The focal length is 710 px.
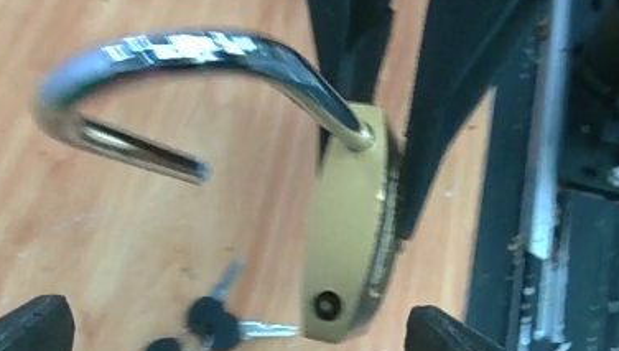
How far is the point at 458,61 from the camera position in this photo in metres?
0.17

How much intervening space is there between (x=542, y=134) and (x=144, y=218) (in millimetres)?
263

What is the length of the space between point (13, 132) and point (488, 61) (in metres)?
0.35

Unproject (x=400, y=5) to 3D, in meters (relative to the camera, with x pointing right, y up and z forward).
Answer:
(0.065, 0.123, 0.538)

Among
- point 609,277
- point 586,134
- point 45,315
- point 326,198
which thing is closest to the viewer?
point 45,315

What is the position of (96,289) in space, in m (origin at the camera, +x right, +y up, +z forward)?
(-0.123, -0.065, 0.397)

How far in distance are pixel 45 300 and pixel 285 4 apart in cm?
42.0

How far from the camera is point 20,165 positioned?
17.10 inches

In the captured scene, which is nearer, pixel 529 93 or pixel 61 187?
pixel 61 187

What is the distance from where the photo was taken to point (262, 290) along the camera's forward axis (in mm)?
408

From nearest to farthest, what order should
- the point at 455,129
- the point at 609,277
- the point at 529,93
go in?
the point at 455,129
the point at 609,277
the point at 529,93

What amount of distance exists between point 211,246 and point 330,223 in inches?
10.34

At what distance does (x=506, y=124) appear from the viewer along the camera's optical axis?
49.6 centimetres

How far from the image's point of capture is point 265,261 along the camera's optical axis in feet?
1.37

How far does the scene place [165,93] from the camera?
0.47 meters

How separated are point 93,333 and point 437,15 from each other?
29.2 centimetres

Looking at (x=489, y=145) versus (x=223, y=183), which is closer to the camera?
(x=223, y=183)

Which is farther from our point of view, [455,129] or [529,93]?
[529,93]

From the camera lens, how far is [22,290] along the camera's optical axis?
39.2 cm

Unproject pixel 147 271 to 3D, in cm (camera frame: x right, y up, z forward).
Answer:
(-9.5, -5.6, 40.7)

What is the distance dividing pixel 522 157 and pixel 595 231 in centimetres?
6.7

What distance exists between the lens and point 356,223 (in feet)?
0.54

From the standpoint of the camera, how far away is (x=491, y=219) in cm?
45.7
